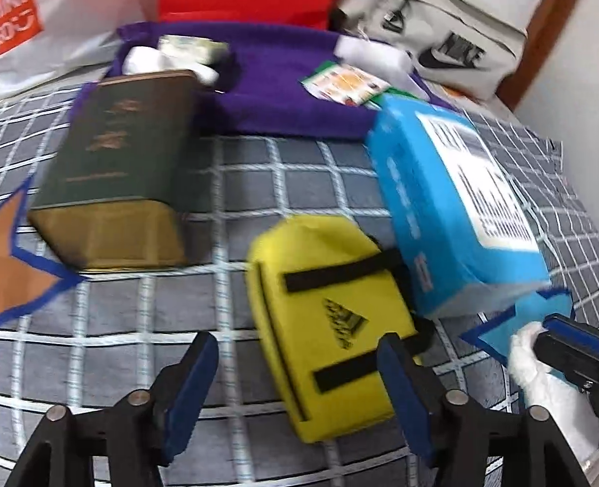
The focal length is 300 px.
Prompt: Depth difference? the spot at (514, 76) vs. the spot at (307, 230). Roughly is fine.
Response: Roughly 34 cm farther from the camera.

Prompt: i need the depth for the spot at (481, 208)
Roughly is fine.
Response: Depth: 15 cm.

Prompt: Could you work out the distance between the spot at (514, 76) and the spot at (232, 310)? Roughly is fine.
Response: Estimated: 78 cm.

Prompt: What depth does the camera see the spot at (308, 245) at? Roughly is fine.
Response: That's 15 cm.

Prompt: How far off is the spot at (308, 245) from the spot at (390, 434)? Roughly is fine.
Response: I get 11 cm.

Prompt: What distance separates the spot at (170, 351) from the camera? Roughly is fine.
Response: The depth is 13 cm.

